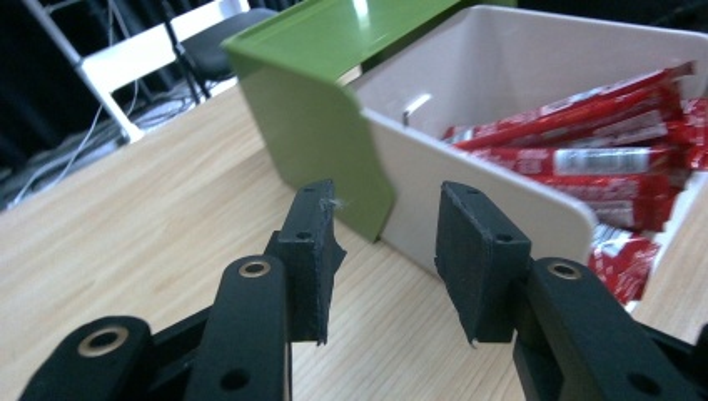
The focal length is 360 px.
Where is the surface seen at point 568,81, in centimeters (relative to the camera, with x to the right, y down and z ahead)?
(13.1, -7.2, 21.8)

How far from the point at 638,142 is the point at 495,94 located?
0.104 metres

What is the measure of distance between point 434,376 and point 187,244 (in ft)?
0.711

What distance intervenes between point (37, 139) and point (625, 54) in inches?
81.03

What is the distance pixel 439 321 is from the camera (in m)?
0.214

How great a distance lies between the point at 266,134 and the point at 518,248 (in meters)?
0.239

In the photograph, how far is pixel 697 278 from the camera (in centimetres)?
20.1

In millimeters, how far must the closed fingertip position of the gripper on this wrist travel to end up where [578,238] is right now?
69

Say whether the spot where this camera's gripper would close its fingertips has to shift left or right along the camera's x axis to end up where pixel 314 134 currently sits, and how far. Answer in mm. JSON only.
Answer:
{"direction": "left", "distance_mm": 33}

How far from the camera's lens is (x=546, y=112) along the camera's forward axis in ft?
0.652

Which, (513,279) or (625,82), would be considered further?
(625,82)

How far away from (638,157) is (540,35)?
108mm

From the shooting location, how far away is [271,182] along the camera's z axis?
33.3 cm

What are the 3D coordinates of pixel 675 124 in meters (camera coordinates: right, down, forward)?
(0.151, -0.035, 0.167)

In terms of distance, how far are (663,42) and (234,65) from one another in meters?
0.243

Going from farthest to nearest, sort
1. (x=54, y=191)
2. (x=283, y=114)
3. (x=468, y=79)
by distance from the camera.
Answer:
1. (x=54, y=191)
2. (x=468, y=79)
3. (x=283, y=114)

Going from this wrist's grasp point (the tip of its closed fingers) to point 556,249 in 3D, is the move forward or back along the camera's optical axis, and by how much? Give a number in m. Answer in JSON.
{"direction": "forward", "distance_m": 0.022}

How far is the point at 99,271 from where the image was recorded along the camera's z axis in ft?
0.972

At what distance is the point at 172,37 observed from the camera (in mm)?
936

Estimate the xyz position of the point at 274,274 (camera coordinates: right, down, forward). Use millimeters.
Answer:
(-15, 14, 69)

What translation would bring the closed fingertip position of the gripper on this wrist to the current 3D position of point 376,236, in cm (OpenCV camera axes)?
(0.6, 1.8, 13.7)

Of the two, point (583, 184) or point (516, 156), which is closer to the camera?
point (583, 184)

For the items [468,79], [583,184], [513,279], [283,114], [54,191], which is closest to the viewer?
[513,279]

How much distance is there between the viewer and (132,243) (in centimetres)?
31.2

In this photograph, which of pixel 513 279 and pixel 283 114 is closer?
pixel 513 279

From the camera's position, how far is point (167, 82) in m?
1.850

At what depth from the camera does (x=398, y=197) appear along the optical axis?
0.201m
